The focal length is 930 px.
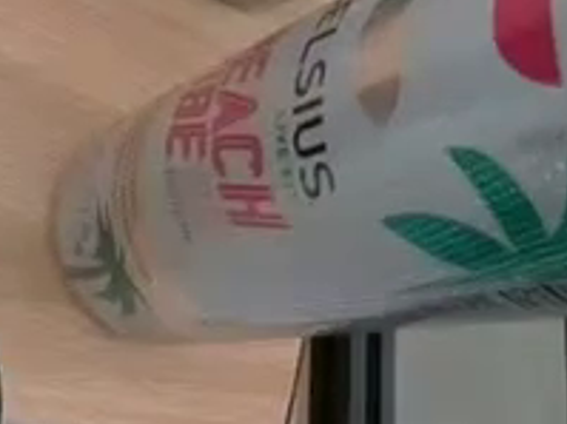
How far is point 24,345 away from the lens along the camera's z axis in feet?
0.69

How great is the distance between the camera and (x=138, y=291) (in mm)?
192

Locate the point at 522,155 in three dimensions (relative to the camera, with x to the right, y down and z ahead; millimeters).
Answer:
(28, -7, 113)

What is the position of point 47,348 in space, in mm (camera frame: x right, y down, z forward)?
(-57, 33, 213)

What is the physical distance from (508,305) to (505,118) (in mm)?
28

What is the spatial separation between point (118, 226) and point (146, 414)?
5.9cm

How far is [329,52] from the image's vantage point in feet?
0.46

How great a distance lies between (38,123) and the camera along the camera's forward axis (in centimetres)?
22.1

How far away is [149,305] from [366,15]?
0.08 m

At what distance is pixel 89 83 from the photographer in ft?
0.75

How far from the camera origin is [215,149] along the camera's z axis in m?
0.16

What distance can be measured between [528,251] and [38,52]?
0.15m

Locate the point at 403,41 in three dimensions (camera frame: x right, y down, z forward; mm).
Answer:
(16, -23, 128)

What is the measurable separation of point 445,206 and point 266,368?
0.448ft

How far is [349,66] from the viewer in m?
0.14

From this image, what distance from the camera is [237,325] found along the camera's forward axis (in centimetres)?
17.6

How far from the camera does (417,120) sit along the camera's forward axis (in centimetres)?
12.4
